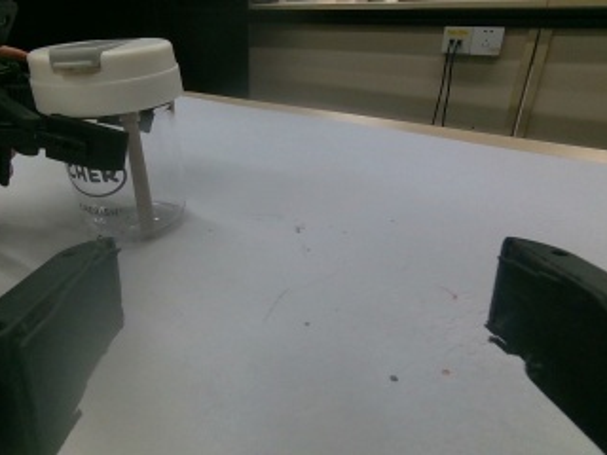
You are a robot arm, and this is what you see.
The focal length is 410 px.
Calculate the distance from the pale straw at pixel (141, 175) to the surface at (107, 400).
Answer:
131 mm
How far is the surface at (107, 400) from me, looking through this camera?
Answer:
160 mm
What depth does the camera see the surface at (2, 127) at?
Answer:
188 mm
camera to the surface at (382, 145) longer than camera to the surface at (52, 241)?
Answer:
yes
